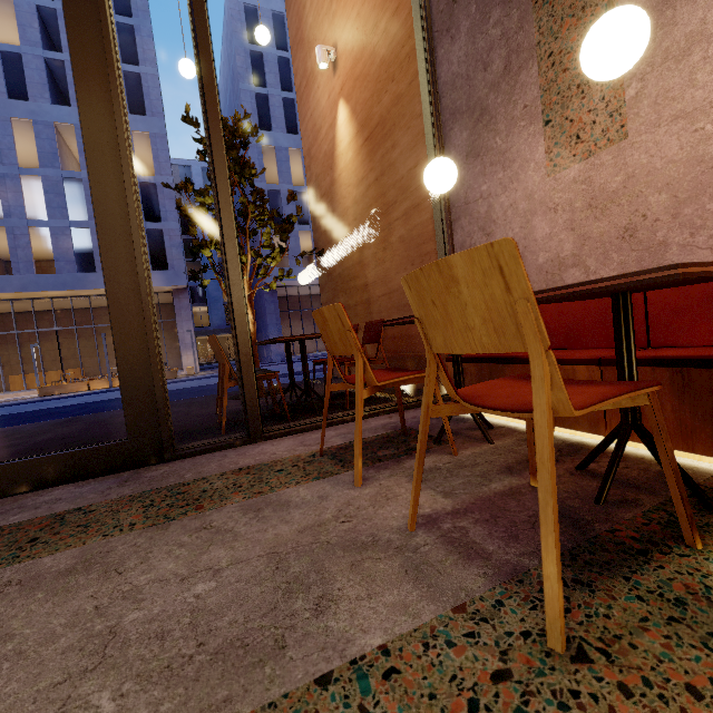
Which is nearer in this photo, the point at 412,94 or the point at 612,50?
the point at 612,50

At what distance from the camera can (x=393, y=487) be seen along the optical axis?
1.59m

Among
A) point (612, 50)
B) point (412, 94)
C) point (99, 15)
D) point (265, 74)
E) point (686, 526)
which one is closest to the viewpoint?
point (686, 526)

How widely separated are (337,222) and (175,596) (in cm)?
557

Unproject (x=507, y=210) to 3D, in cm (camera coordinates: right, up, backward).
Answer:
(117, 113, -276)

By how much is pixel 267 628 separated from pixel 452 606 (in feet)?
1.49

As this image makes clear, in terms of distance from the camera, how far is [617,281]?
40.3 inches

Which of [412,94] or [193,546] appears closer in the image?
[193,546]

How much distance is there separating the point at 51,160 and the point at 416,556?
1175 inches

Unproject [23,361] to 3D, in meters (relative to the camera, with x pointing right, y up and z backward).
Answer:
(-25.01, -0.38, -26.81)

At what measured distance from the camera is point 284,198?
2681 cm

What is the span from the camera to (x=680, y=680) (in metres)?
0.64

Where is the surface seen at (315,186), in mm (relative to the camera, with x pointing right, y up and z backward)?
(-737, 3081, -6465)

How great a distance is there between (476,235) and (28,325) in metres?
35.2

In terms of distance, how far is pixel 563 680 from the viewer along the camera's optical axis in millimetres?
665

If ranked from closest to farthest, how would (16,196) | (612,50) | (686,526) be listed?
(686,526)
(612,50)
(16,196)

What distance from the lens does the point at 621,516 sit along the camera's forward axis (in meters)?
1.16

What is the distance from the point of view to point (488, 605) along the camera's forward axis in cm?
86

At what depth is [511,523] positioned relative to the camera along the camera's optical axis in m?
1.20

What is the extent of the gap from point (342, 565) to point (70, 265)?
2749cm

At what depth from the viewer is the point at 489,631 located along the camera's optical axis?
79cm

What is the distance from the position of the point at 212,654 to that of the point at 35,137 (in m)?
30.5

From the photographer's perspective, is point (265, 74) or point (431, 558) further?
point (265, 74)
